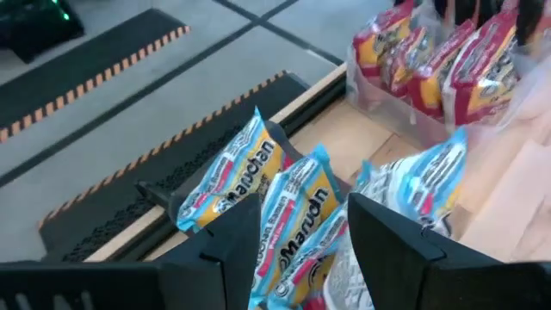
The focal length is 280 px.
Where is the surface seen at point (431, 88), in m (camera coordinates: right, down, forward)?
(0.165, -0.074, 0.297)

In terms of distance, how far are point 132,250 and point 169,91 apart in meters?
1.533

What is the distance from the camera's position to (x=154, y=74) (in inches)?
69.70

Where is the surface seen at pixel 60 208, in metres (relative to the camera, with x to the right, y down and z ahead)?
(-0.995, 0.236, 1.263)

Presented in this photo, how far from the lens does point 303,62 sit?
1.745m

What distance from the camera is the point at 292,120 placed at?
0.383m

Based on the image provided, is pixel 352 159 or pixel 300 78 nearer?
pixel 352 159

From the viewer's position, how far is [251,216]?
0.278 ft

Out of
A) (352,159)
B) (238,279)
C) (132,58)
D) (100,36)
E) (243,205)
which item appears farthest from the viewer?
(100,36)

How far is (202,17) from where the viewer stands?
2.110m

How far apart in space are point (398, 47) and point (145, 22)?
2295 millimetres

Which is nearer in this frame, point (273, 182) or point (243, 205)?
point (243, 205)

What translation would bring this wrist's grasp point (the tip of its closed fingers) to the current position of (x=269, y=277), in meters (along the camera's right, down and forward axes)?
(-0.016, 0.062, 0.078)

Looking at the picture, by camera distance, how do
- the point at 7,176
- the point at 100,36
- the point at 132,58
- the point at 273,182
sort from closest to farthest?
the point at 273,182 → the point at 7,176 → the point at 132,58 → the point at 100,36

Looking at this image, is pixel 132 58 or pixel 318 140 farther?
pixel 132 58

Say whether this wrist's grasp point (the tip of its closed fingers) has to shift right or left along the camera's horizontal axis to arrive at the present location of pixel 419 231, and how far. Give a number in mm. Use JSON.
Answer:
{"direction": "right", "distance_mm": 27}

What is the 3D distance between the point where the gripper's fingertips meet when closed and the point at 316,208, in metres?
0.123

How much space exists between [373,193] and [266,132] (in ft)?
0.434

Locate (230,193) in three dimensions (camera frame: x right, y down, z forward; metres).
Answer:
(-0.042, 0.032, 0.247)

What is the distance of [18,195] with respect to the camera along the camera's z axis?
4.367 feet

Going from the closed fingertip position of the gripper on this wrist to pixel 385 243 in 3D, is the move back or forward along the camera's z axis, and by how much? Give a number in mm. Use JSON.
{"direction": "back", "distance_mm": 34}

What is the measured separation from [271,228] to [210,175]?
0.270 feet

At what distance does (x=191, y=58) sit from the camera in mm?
1832

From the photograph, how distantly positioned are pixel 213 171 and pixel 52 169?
62.41 inches

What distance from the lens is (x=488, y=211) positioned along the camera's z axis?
312 mm

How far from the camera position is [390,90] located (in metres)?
0.342

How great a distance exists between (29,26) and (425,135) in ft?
9.014
